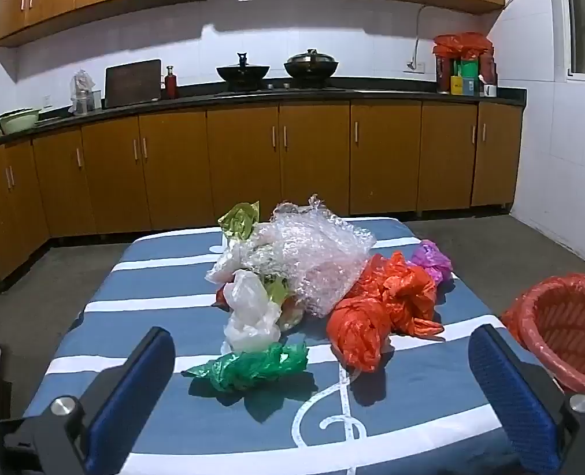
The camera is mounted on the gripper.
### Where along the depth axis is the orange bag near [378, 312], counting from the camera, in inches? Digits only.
13.6

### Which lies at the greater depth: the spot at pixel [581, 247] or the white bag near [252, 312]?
spot at pixel [581, 247]

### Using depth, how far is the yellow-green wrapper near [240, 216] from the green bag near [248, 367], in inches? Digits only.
10.1

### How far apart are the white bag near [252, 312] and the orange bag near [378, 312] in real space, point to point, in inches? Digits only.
5.0

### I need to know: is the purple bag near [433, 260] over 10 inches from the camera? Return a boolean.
True

